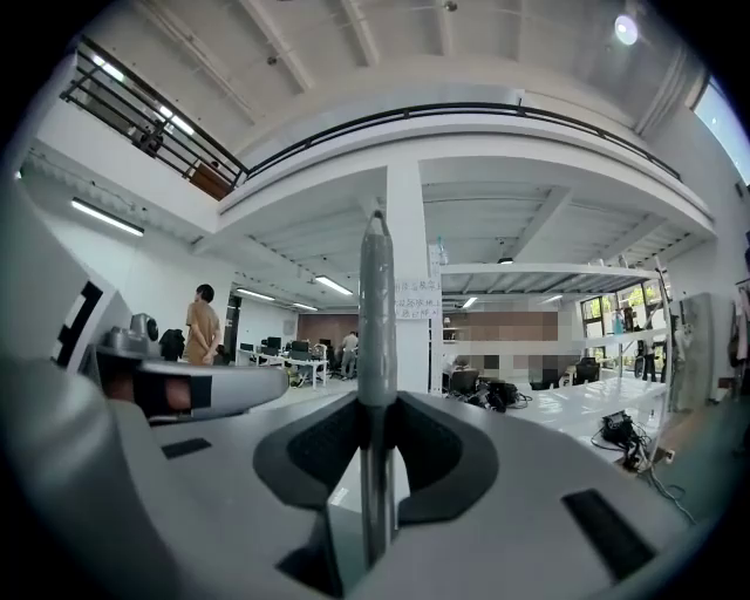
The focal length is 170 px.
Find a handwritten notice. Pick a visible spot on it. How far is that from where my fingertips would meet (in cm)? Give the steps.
Where the fingertips would meet: at (369, 385), depth ≈ 10.7 cm
Handwritten notice: at (417, 297), depth ≈ 80.2 cm
Ahead = object depth - fingertip depth = 80.2 - 10.7 = 69.5 cm
Right of the fingertips ≈ 18.2 cm
Down from the fingertips ≈ -8.1 cm
Distance = √(ahead² + right² + down²) = √(69.5² + 18.2² + (-8.1)²) = 72.3 cm
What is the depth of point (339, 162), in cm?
118.2
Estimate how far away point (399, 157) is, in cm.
102.7
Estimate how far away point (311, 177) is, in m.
1.24
